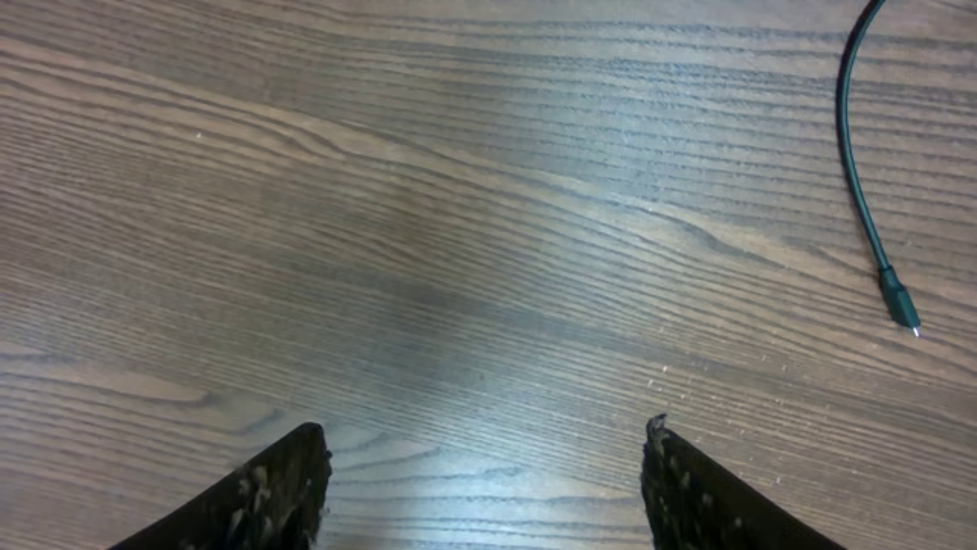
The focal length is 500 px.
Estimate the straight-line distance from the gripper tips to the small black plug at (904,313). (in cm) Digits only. 27.6
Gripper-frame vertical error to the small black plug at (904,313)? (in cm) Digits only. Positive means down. 6.0
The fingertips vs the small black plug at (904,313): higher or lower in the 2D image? lower
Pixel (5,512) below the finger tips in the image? yes
